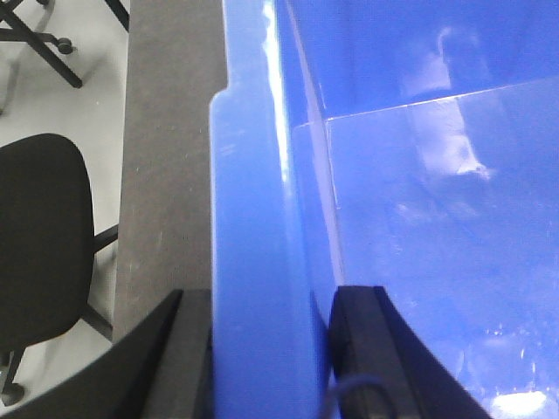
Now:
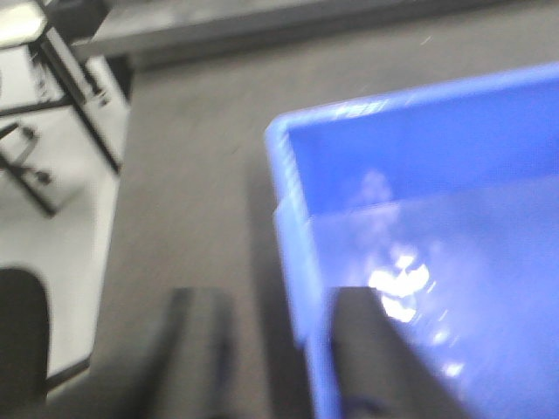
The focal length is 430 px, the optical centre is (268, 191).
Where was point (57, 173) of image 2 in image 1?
[78, 41]
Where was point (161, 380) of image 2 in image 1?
on the gripper
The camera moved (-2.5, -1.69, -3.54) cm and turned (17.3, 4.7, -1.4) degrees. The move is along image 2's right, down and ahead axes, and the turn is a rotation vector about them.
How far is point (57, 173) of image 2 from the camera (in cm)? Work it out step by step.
In image 1: (78, 41)
Lens distortion: small
With the camera's turn undone = (78, 41) rotated by (-17.3, -4.7, 1.4) degrees = (49, 169)
Disparity in x = 49 - 57 = -8 px, too small to triangulate
Depth ≈ 221.0 cm
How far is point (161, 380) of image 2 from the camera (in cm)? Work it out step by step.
In image 1: it moves with the camera, so can't triangulate
Depth ≈ 7.6 cm
